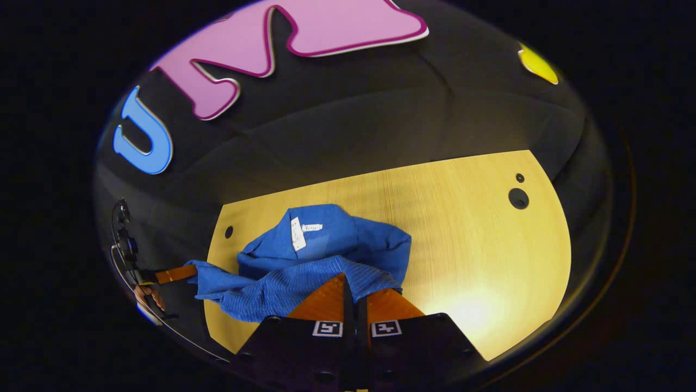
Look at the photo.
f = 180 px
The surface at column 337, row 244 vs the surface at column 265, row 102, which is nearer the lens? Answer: the surface at column 265, row 102
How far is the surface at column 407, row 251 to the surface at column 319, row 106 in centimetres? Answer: approx. 29.6 centimeters
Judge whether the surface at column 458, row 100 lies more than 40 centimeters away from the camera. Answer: no
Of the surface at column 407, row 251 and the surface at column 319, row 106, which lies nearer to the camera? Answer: the surface at column 319, row 106
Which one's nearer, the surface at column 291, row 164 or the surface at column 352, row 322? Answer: the surface at column 352, row 322
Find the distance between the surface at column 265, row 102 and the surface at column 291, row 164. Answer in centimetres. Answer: approx. 18.9 centimeters
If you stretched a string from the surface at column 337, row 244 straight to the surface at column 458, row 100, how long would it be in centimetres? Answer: approx. 36.4 centimeters
